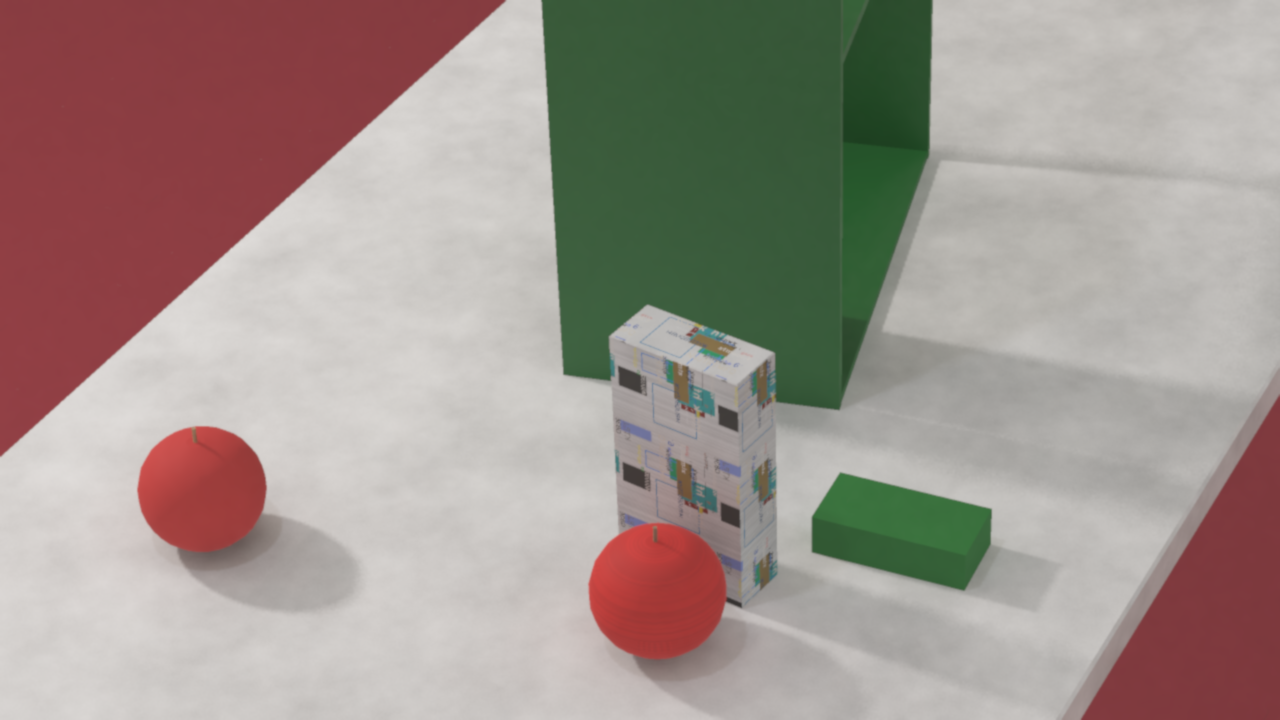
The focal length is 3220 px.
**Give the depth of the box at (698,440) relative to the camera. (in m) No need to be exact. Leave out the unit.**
1.8

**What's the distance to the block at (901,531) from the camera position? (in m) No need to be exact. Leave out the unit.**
1.9

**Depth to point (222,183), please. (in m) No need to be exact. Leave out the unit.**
3.5

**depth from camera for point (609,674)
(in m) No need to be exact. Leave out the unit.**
1.8

